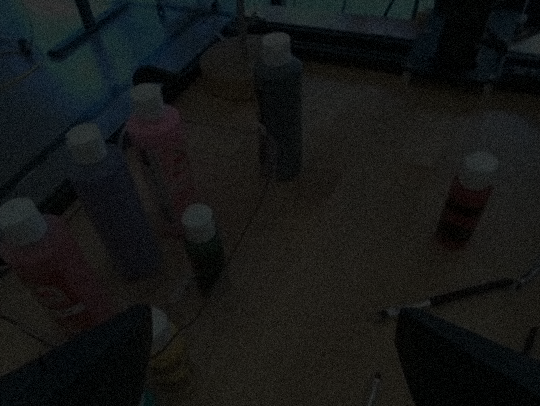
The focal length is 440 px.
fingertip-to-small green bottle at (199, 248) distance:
268 mm
